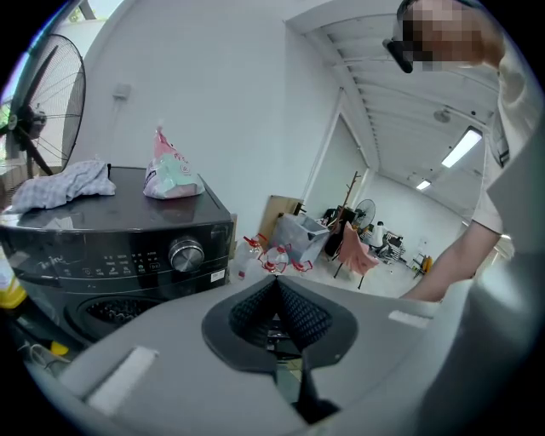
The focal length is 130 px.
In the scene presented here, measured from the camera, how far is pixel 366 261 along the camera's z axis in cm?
160.0

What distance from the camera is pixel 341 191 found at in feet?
10.000

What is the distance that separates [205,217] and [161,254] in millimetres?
110

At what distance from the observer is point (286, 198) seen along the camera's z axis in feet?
4.873

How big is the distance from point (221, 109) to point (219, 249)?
90.0cm

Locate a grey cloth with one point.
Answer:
[64,186]

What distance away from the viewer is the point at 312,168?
1.592 meters

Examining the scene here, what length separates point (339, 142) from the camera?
2018 mm

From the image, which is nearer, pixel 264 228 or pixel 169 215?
pixel 169 215

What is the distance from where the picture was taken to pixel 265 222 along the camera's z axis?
4.756 ft

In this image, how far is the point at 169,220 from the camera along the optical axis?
0.644 ft

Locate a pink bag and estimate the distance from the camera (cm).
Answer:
(170, 168), 22.3 cm

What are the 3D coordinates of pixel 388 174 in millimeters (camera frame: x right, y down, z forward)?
(4144, -1446, 3635)

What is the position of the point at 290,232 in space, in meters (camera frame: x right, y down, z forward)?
(0.180, 0.198, 1.387)

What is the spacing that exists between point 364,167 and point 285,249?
4290 millimetres

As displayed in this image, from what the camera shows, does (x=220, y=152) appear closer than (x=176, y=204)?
No

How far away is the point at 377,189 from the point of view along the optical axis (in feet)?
12.920

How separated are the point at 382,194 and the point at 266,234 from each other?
4726 mm
